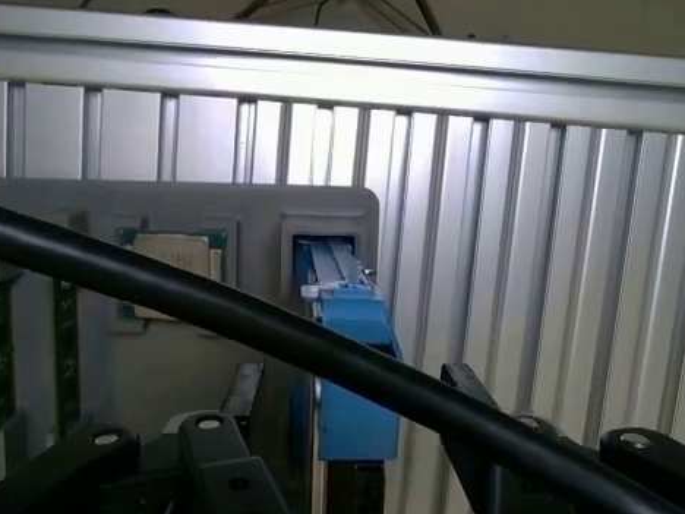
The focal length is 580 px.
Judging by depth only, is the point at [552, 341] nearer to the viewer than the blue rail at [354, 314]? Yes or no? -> no
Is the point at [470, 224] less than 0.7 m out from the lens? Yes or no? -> yes
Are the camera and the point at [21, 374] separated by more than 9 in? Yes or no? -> yes
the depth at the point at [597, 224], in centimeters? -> about 31.0 cm
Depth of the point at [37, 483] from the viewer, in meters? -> about 0.084 m
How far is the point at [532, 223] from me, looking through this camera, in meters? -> about 0.308 m
